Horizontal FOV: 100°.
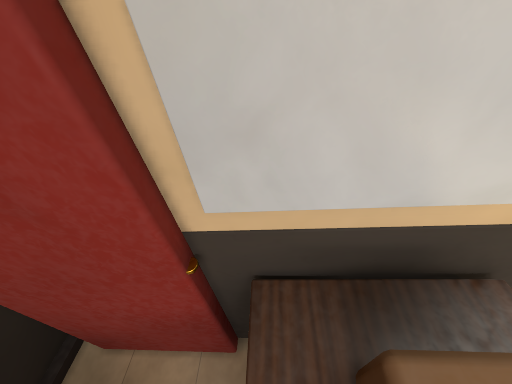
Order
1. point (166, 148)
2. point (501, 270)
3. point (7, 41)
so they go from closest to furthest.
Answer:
point (7, 41) → point (166, 148) → point (501, 270)

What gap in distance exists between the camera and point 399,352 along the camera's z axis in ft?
1.376

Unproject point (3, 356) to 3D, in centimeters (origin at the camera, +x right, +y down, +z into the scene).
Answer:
(-143.7, 93.6, 121.6)

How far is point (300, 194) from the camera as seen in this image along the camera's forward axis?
55.1 cm

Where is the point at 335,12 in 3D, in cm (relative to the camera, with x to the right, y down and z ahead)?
(11.4, -25.9, 30.8)

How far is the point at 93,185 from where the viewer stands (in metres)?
0.450

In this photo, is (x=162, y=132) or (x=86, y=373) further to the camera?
(x=86, y=373)

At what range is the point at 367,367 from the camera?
0.494 meters

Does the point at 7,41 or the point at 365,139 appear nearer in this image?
the point at 7,41

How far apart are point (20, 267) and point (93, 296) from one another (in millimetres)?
264

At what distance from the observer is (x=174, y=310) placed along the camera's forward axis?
94.5 cm

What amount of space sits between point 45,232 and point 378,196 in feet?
2.902

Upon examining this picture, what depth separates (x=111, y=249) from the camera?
620 millimetres

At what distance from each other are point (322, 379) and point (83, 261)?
0.798 m

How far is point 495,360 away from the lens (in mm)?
393

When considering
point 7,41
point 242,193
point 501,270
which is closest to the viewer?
point 7,41

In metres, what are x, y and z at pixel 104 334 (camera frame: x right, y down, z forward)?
(-0.904, 0.850, 1.275)

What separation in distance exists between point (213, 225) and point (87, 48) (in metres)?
0.488

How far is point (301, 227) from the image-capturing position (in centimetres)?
65.8

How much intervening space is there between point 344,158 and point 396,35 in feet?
0.727

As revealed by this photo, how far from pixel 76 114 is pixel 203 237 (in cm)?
47.5

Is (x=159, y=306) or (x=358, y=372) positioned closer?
(x=358, y=372)

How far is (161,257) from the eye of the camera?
63.9 cm
